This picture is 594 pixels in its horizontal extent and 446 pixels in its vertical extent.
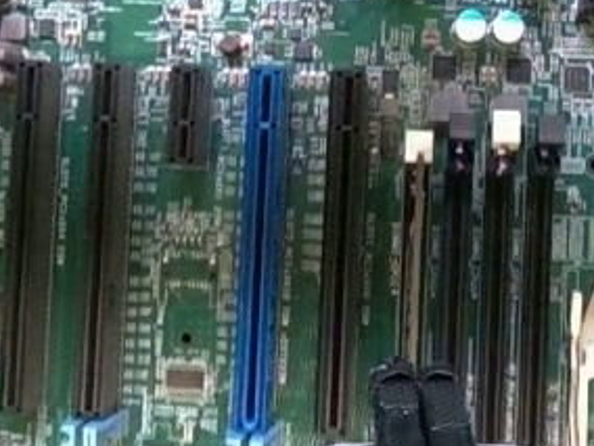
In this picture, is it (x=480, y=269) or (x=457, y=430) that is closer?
(x=457, y=430)

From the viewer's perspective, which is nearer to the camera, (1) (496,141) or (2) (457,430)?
(2) (457,430)

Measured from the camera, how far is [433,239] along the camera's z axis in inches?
8.11

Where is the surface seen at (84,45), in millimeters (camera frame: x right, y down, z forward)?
(-56, -47, 220)

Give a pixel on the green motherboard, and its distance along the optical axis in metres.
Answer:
(183, 9), 0.216 metres

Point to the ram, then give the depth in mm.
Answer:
(417,237), 204 mm

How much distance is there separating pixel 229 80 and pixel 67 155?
47mm

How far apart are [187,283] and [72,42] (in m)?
0.071

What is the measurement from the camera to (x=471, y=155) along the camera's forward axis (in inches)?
7.50

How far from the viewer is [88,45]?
22.0cm

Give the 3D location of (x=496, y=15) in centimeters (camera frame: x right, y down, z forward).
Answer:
(5.1, -5.3, 20.5)

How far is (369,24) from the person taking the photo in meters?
0.210

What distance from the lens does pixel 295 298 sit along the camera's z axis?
0.698ft

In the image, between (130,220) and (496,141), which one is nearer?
(496,141)

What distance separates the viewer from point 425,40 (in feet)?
0.678

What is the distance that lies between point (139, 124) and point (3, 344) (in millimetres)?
65

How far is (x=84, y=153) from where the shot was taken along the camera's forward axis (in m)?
0.220

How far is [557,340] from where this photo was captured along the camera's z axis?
0.203 meters
